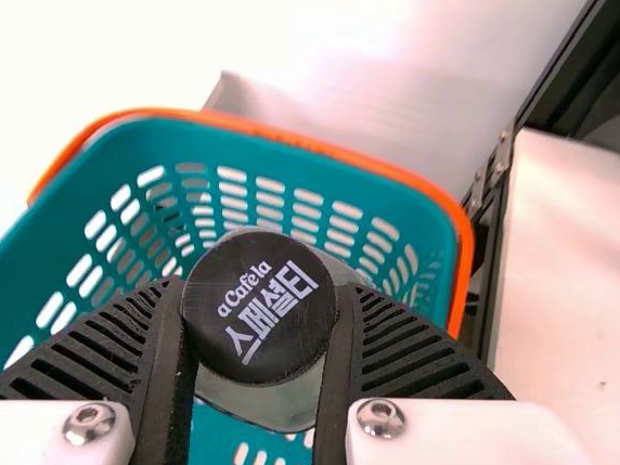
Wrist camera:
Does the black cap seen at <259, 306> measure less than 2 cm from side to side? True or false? False.
